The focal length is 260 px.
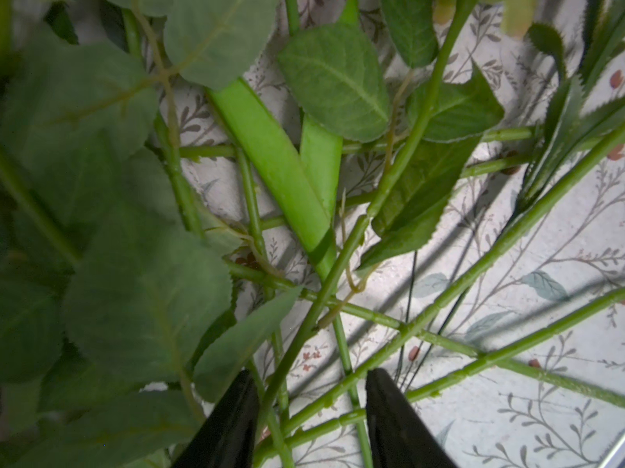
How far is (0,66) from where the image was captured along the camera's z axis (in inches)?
2.92

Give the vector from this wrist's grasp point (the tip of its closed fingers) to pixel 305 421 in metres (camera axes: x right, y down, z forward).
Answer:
(-0.002, 0.036, 0.035)

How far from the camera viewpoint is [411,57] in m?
0.098

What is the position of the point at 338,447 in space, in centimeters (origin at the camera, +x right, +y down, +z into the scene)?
(1.4, 11.0, 14.4)

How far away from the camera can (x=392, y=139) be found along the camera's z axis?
11.8 centimetres

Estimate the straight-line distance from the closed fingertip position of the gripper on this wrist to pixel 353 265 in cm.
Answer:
5.5

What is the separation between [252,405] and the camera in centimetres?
8.8

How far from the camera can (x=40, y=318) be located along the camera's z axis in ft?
0.288

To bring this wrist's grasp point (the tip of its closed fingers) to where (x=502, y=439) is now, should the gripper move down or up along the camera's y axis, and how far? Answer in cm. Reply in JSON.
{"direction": "down", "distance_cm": 5.8}

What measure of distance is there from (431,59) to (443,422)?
0.169 meters

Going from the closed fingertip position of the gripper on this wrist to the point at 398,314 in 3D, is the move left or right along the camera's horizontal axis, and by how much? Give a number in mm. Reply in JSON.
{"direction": "right", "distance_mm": 46}

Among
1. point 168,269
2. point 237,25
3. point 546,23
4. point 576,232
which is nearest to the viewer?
point 168,269

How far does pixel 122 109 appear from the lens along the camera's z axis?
0.286ft

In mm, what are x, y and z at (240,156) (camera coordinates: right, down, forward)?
(-32, -32, 116)

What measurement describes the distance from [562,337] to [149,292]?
0.201 m

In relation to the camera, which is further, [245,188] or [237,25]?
[245,188]

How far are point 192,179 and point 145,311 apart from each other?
0.071 metres

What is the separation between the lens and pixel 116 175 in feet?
0.268

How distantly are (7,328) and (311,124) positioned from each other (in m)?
0.126

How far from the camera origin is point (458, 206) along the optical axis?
0.440ft

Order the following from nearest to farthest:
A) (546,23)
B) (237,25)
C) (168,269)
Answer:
1. (168,269)
2. (237,25)
3. (546,23)

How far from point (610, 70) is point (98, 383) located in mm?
271

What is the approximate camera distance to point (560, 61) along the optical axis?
0.380ft

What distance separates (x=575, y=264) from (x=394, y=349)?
11.2 centimetres

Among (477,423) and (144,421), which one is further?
(477,423)

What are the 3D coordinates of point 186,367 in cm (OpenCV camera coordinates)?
(-4.1, 4.1, 8.4)
